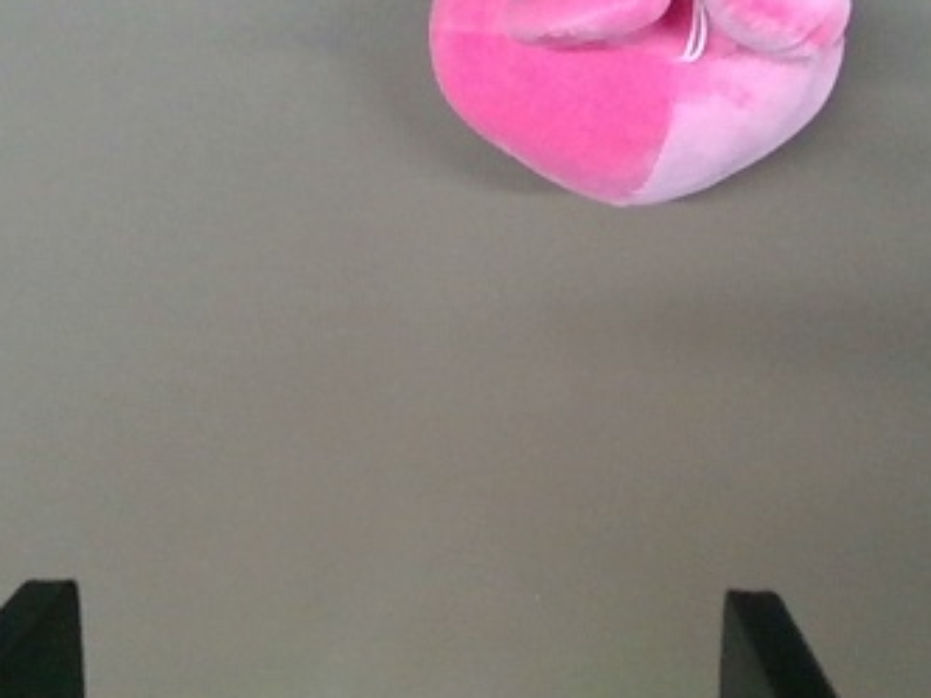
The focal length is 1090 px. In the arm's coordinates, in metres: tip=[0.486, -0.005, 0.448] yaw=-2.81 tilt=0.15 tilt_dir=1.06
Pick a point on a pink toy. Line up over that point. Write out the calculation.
Pink toy: at (640, 26)
Where the gripper would land: (539, 210)
Error right in the image ≈ 0.046 m
Error up in the image ≈ 0.096 m
Image right, in the arm's axes = (cos(yaw), sin(yaw)) = (cos(-2.81), sin(-2.81)) = (-0.946, -0.326)
Image up, in the arm's axes = (-sin(yaw), cos(yaw)) = (0.326, -0.946)
Move = error right * image right + error up * image up = 0.046 * (-0.946, -0.326) + 0.096 * (0.326, -0.946) = (-0.012, -0.106) m
New position = tip + move = (0.486, -0.005) + (-0.012, -0.106) = (0.474, -0.111) m
Length of the move = sqrt((-0.012)^2 + (-0.106)^2) = 0.107 m
Lined up before moving (within 0.02 m)? 0.107 >= 0.02, so no
